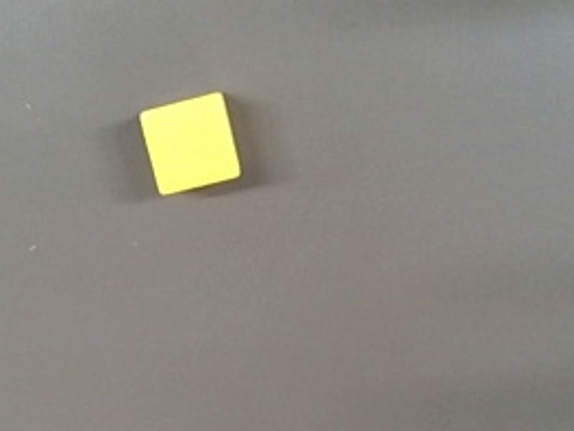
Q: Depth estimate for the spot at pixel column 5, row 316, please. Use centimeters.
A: 55.4
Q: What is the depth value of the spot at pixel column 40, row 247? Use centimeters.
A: 54.8
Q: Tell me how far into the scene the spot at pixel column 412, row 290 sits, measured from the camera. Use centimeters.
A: 56.8
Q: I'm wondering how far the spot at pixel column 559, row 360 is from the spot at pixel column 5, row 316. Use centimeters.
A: 37.9
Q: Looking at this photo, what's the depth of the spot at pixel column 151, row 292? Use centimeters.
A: 55.8
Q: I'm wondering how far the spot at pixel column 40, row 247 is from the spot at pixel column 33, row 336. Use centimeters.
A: 6.2
